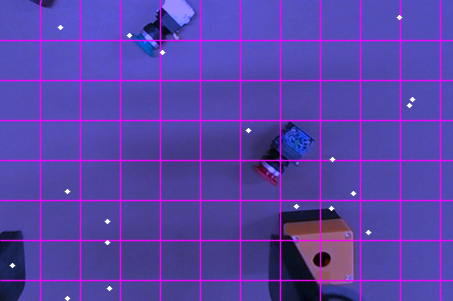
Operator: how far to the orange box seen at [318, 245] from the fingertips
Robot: 40.7 centimetres
